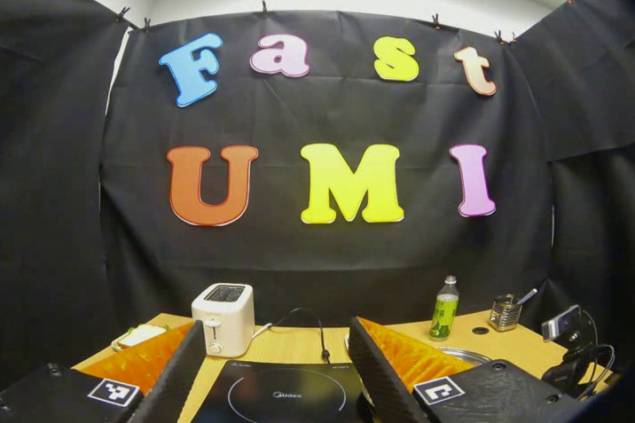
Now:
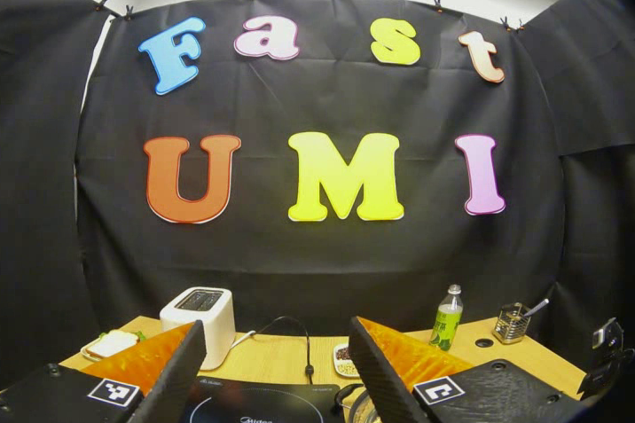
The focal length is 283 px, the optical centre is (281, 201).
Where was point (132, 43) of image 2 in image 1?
[152, 55]
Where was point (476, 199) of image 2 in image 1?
[469, 203]
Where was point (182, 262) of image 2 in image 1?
[203, 262]
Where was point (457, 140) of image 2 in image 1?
[451, 150]
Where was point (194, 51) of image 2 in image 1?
[213, 67]
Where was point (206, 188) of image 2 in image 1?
[226, 193]
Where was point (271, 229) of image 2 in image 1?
[285, 230]
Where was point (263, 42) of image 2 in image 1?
[277, 59]
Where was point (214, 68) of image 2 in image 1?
[231, 83]
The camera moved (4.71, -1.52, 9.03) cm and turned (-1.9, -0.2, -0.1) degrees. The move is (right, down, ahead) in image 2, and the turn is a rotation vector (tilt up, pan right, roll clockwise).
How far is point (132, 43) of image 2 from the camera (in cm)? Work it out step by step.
In image 1: (152, 55)
Lens distortion: too large to triangulate
Depth: about 82.8 cm
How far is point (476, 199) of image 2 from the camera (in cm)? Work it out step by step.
In image 1: (469, 203)
Lens distortion: too large to triangulate
Depth: about 73.1 cm
